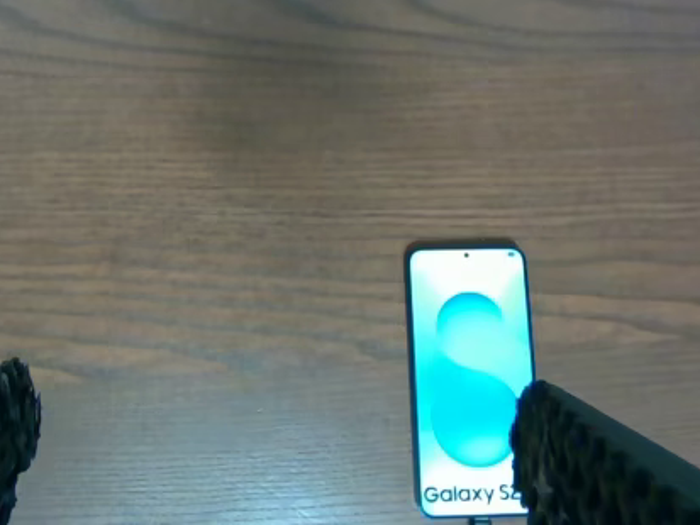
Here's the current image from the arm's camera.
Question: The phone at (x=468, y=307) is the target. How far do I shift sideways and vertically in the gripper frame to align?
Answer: Move 4.6 in right and 4.8 in down.

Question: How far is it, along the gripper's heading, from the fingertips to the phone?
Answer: 8.1 in along the approach axis.

